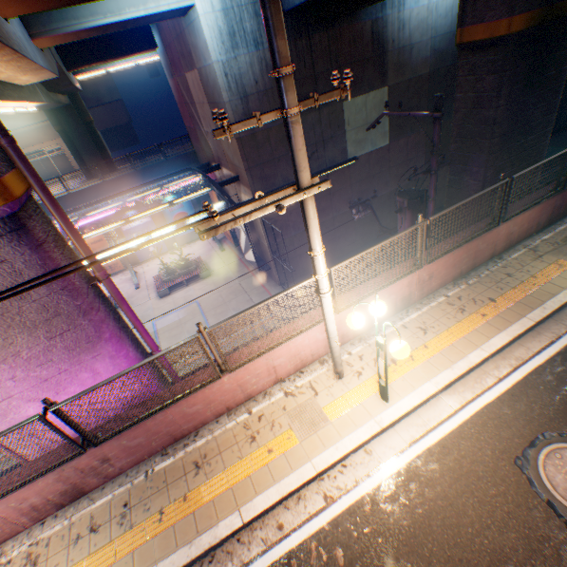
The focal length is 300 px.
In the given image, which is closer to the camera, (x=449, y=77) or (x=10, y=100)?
(x=10, y=100)

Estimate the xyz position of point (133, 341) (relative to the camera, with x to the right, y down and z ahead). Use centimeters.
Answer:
(-360, 140, 728)

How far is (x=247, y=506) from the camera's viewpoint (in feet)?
16.1

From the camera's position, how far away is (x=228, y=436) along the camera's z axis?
595 centimetres

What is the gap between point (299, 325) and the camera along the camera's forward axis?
239 inches

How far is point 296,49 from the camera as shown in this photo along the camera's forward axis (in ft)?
46.0

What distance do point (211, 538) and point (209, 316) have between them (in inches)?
581

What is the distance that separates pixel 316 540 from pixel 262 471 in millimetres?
1287

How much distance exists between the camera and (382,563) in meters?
4.18

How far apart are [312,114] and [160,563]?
17.4 m

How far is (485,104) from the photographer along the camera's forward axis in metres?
8.31

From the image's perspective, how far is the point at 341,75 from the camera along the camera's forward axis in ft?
50.7

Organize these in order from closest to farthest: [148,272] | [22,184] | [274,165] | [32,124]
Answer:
[22,184], [274,165], [148,272], [32,124]

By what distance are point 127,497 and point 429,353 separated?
644 centimetres

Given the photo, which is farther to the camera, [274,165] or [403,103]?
[403,103]

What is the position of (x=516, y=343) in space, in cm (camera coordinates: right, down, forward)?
(489, 126, 637)

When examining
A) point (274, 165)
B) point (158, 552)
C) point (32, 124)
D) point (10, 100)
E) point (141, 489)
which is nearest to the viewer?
point (158, 552)

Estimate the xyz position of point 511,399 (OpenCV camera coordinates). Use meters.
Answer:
(4.16, 2.12, 5.53)

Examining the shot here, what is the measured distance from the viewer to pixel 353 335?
7.09 metres

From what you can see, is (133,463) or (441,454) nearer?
(441,454)

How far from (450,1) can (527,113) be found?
12.7m

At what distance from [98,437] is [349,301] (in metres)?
5.37

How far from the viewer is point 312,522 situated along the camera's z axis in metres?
4.72
